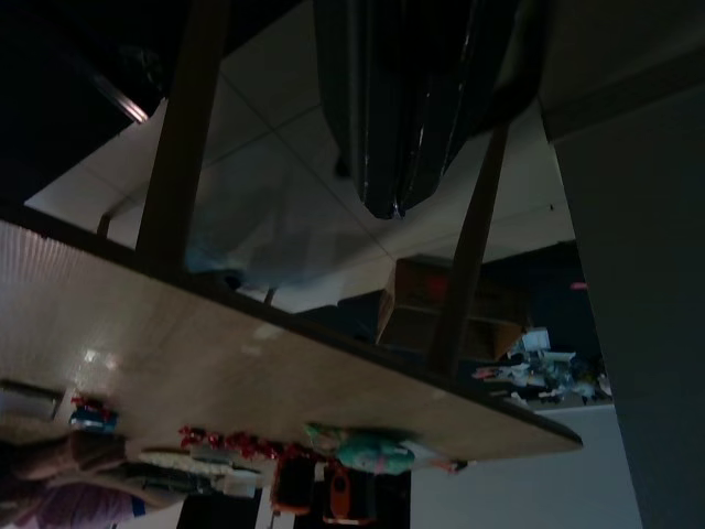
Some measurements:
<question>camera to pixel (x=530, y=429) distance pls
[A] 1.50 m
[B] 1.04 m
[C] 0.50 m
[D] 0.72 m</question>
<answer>C</answer>
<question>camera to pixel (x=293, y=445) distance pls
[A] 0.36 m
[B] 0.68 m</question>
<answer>B</answer>
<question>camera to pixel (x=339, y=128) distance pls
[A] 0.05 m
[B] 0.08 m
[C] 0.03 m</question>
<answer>B</answer>
